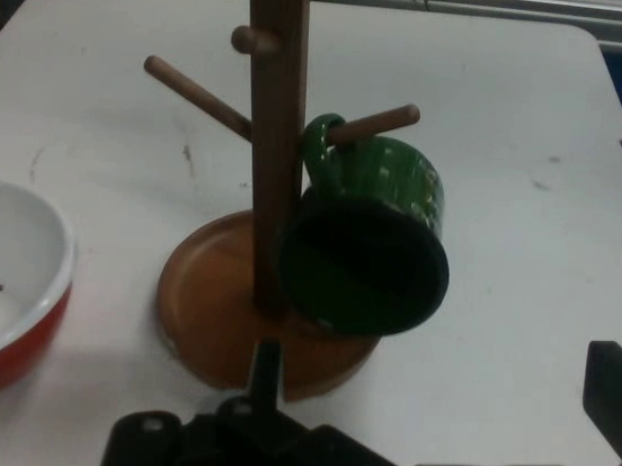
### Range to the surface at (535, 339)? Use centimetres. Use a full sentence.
The surface at (535, 339) appears at a camera distance of 44.5 cm.

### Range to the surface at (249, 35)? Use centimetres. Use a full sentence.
The surface at (249, 35) appears at a camera distance of 26.5 cm.

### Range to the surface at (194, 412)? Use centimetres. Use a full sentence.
The surface at (194, 412) appears at a camera distance of 39.3 cm.

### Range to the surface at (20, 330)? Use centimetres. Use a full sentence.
The surface at (20, 330) appears at a camera distance of 33.8 cm.

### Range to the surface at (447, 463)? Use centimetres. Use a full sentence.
The surface at (447, 463) appears at a camera distance of 38.2 cm.

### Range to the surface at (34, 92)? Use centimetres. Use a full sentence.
The surface at (34, 92) appears at a camera distance of 60.7 cm.

